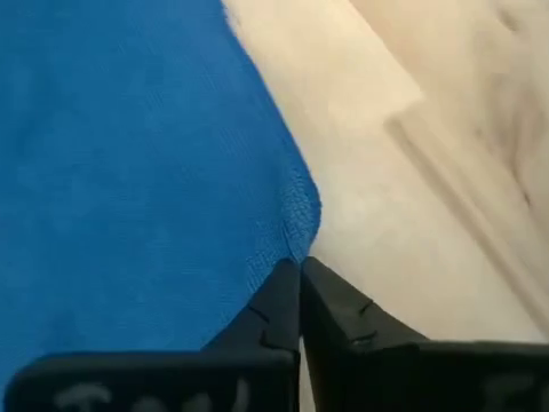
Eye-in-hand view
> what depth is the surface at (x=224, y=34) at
163 mm.
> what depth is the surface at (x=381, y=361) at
51 mm.
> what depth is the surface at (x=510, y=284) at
133 mm.
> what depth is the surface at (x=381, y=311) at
74 mm.
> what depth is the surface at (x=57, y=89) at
164 mm.
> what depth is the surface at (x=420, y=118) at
151 mm.
